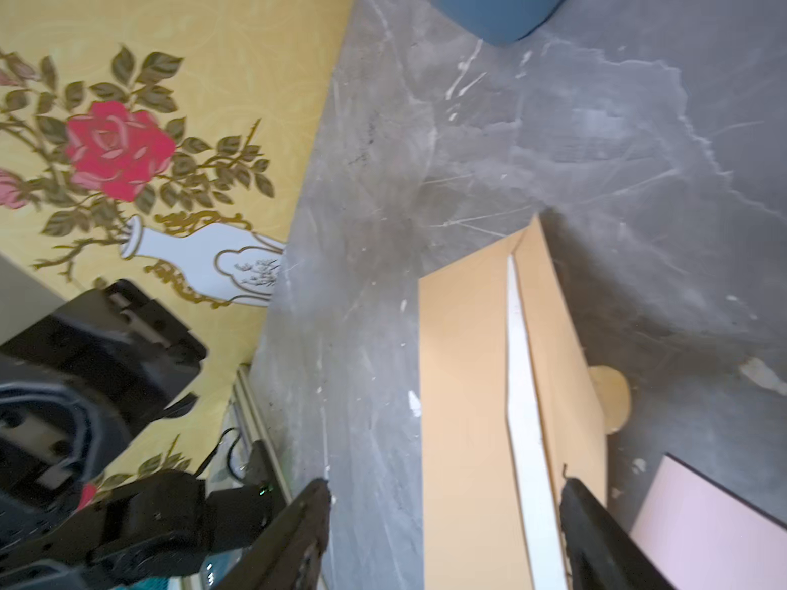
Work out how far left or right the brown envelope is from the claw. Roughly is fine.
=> Just about 2 cm to the right.
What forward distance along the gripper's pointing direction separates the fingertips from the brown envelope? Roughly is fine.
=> Looks like 6 cm.
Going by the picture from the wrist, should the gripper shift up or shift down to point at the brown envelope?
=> Direction: down.
